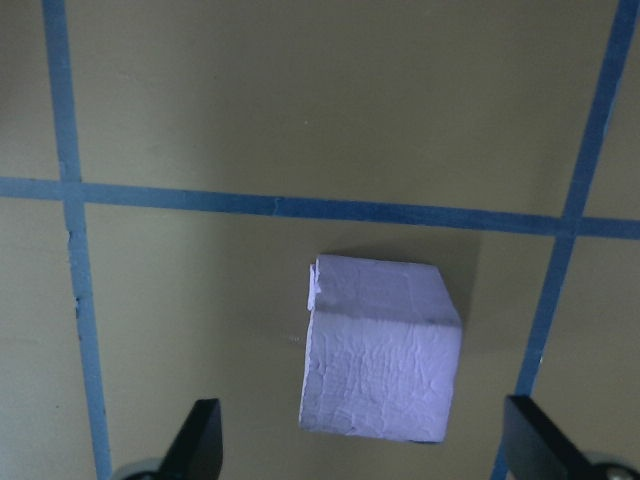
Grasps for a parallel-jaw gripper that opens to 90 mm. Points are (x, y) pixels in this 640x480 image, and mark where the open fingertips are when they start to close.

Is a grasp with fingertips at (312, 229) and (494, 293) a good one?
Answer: No

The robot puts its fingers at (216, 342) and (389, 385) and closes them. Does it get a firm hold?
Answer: No

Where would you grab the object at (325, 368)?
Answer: [[284, 330], [465, 353]]

